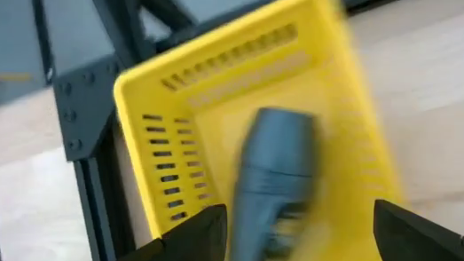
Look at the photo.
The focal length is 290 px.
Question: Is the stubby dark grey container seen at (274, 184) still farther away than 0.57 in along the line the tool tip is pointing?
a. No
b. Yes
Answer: b.

